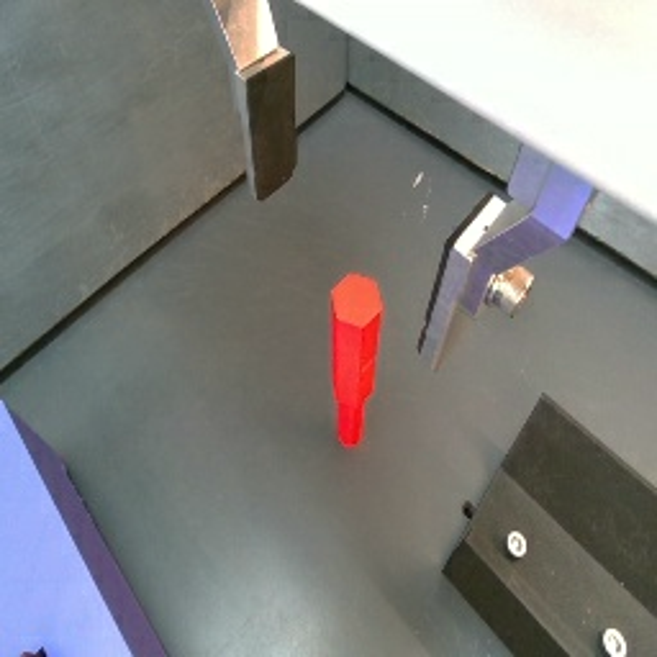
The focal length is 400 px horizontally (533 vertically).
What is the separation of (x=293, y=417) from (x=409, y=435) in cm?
7.3

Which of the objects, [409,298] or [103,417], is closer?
[103,417]

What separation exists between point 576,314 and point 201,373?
26.8cm

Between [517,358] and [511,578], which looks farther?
[517,358]

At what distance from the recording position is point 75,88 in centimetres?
28.8

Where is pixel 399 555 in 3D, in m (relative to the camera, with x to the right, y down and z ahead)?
(0.043, 0.092, 0.219)

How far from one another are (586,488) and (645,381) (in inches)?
3.89

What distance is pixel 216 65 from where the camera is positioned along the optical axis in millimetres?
342

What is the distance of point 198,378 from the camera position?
273 mm

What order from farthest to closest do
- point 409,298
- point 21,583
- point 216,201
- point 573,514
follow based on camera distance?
point 216,201
point 409,298
point 573,514
point 21,583

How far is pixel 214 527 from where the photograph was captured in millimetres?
228

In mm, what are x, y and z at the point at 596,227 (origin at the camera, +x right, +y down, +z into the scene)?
(215, -61, 310)

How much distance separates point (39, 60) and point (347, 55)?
0.272 meters

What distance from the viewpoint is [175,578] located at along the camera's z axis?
217mm

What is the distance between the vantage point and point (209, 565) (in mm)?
219

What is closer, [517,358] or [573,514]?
[573,514]

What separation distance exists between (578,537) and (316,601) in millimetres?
142

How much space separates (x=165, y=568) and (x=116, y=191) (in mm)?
209

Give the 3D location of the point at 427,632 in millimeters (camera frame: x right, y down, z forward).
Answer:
(54, 115, 202)

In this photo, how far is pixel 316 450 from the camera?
24.8cm

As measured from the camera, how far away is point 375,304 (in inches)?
6.68

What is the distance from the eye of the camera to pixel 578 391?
0.854ft

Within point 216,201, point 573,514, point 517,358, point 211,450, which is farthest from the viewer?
point 216,201
